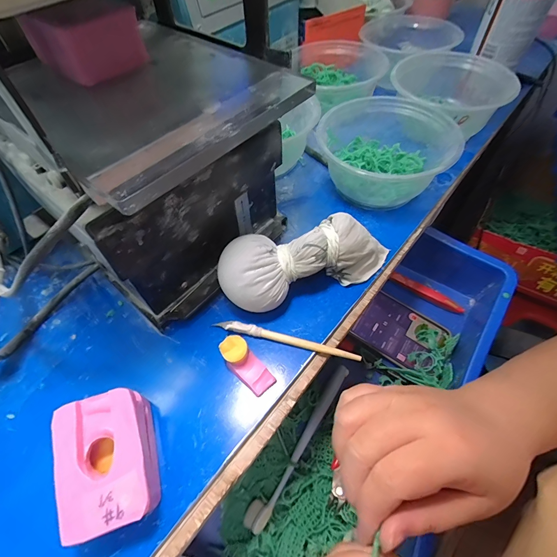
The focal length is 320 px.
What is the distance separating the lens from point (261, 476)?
0.32 m

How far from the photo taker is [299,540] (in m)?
0.28

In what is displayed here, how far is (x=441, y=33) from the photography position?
1.500ft

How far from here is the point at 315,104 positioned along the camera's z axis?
35.3 centimetres

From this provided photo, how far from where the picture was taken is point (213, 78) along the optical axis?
19.1cm

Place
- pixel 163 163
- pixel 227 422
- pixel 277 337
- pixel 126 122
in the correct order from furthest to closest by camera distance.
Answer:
pixel 277 337 > pixel 227 422 > pixel 126 122 > pixel 163 163

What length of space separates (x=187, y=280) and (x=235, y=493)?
21.7 centimetres

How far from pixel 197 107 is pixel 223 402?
19.3cm

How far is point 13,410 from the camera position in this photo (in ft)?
0.77

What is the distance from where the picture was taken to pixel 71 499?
174mm

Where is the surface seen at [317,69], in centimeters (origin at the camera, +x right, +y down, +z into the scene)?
(5.2, -28.1, 42.8)

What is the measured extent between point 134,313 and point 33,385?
0.09 metres

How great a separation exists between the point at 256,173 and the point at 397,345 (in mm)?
274

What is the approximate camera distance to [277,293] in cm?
25.1

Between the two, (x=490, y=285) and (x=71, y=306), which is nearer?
(x=71, y=306)

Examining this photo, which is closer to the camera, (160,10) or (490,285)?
(160,10)

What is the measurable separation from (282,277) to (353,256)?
0.06 meters

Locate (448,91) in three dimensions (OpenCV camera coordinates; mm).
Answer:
(220, -241, 411)

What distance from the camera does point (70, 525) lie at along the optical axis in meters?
0.17

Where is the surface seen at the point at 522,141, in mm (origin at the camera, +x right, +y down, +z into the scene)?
(507, -284, 659)

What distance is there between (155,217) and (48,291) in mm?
173

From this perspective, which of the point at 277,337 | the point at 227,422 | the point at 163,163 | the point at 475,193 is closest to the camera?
the point at 163,163

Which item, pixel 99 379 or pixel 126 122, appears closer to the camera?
pixel 126 122
